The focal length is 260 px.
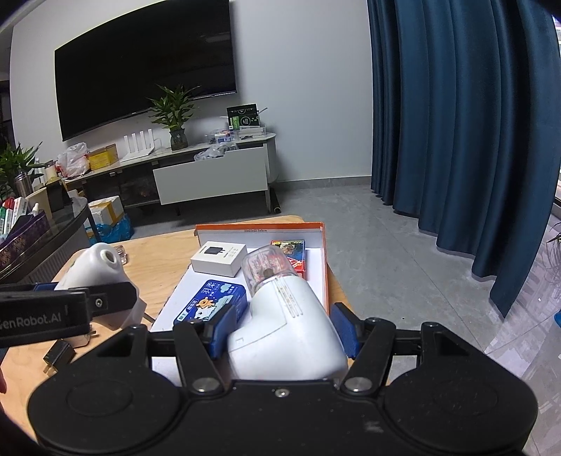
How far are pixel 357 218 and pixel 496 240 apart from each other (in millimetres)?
790

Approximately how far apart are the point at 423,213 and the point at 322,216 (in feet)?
1.850

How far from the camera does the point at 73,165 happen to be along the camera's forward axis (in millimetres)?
1237

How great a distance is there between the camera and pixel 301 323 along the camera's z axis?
0.104m

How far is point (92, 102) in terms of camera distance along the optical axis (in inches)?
49.83

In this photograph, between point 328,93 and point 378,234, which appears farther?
point 328,93

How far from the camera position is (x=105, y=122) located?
1364 mm

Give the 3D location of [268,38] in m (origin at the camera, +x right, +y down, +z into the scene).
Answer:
(-0.096, -1.337, 1.276)

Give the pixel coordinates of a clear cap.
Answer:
(267, 266)

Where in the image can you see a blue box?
(210, 307)

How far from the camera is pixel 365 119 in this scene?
5.230 feet

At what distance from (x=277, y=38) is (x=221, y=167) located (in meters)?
0.969

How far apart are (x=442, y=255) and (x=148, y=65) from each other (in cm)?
203.6

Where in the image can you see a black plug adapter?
(58, 356)

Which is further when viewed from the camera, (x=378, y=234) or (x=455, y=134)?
(x=378, y=234)

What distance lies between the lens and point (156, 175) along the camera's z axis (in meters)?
1.233

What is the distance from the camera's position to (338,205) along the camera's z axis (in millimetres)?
1595

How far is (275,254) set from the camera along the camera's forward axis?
0.492ft

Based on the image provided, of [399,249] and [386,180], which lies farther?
[386,180]

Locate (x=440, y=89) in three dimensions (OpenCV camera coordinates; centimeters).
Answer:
(70.2, -70.0, 84.7)
